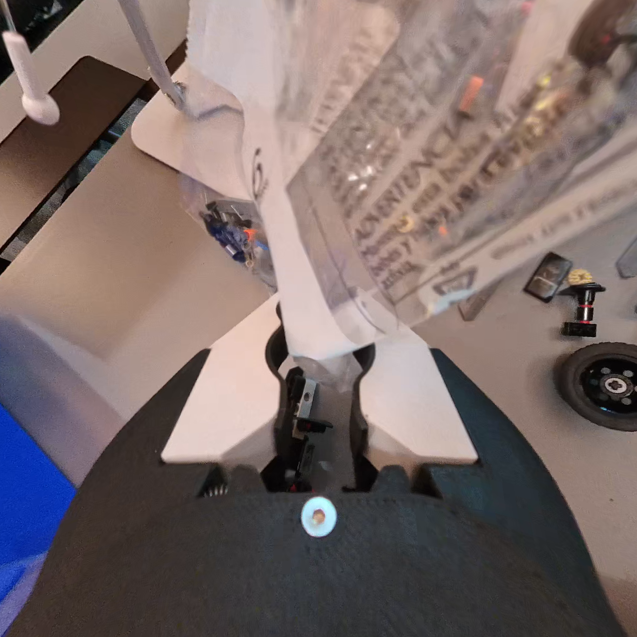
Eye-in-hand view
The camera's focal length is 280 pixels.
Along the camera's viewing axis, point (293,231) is 7.7 cm out.
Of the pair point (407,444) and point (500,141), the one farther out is point (407,444).
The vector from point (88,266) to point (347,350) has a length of 25.4 cm.
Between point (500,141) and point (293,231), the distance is 4.9 cm.
